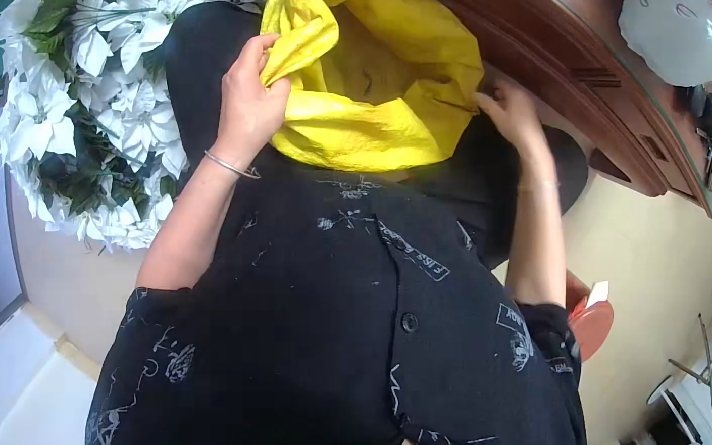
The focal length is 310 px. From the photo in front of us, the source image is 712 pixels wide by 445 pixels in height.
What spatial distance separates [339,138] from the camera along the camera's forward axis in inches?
14.54

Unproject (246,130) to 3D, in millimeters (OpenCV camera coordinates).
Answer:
(-101, -85, 266)

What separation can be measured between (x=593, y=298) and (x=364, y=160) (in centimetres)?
68.9

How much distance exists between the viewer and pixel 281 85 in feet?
0.948

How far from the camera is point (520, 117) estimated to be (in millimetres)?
351

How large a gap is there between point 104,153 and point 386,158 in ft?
1.769

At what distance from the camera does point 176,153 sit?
52.3 cm

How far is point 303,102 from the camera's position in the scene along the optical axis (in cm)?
31.0

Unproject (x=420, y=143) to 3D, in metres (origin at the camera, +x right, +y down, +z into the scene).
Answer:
(0.097, -0.118, 0.448)

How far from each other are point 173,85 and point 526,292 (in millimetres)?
519

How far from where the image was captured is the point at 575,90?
1.410ft

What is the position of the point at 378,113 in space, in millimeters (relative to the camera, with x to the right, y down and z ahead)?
(27, -133, 363)

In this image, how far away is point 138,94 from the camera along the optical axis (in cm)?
39.1

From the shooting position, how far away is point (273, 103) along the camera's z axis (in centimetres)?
27.5

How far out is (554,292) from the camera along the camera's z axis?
31.7cm
